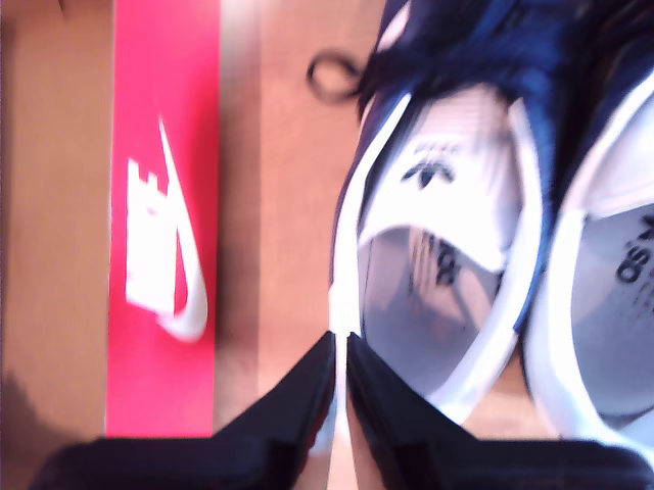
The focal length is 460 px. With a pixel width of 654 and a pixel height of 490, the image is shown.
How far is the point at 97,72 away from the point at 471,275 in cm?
30.5

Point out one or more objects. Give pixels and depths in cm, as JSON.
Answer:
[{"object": "white swoosh", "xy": [191, 294], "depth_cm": 26.1}]

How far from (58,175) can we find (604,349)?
35.8 centimetres

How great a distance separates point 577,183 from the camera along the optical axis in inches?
5.96

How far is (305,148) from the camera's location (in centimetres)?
27.4

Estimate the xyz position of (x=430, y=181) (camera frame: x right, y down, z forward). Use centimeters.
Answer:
(3.5, -2.3, 16.9)

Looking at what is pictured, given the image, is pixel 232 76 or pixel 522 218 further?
pixel 232 76

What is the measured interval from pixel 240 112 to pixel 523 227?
0.199 m

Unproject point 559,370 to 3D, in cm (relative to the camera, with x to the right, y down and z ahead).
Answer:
(7.5, 4.2, 15.5)

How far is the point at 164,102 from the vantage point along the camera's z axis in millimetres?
249

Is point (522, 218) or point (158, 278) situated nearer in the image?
point (522, 218)

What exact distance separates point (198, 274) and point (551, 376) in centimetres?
18.9

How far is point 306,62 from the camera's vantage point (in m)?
0.276

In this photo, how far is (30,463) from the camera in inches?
13.51

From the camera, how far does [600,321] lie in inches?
7.46

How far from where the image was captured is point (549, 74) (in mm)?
155

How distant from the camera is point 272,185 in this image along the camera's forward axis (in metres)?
0.281

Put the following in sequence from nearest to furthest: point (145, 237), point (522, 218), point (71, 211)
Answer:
1. point (522, 218)
2. point (145, 237)
3. point (71, 211)
